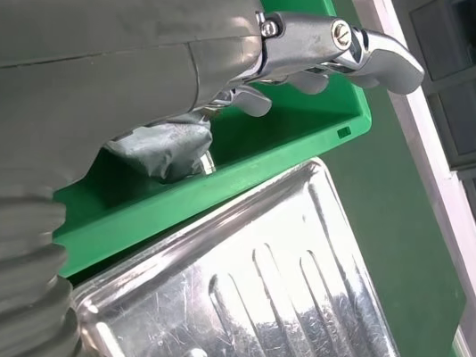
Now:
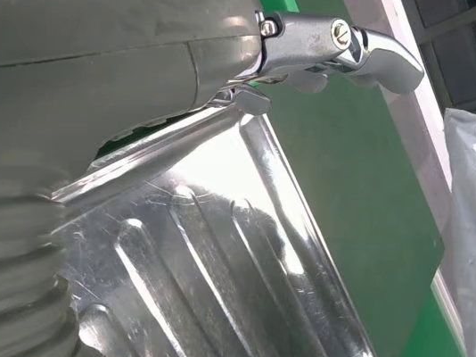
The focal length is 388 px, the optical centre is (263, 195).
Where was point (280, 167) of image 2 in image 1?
[337, 222]
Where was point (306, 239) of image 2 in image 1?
[358, 291]
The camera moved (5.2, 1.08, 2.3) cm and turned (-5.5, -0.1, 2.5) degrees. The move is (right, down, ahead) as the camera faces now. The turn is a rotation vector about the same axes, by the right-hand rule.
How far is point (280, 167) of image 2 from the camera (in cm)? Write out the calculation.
In image 1: (337, 222)
Lens distortion: small
Without the rotation = (337, 222) rotated by (5.5, 0.1, -2.5) degrees = (338, 181)
Shift in x = 338 - 280 = 58 px
Pixels from centre = 338 - 263 = 75 px
Depth = (focal length * move right - pixels from centre * move ahead) / shift = (388 * 5.2 - 75 * 2.3) / 58 = (2017.6 - 172.5) / 58 = 1845.1 / 58 = 31.8 cm
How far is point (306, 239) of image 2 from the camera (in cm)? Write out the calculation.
In image 1: (358, 291)
Lens distortion: small
Without the rotation = (358, 291) rotated by (5.5, 0.1, -2.5) degrees = (360, 248)
Shift in x = 360 - 306 = 54 px
Pixels from centre = 360 - 263 = 97 px
Depth = (focal length * move right - pixels from centre * move ahead) / shift = (388 * 5.2 - 97 * 2.3) / 54 = (2017.6 - 223.1) / 54 = 1794.5 / 54 = 33.2 cm
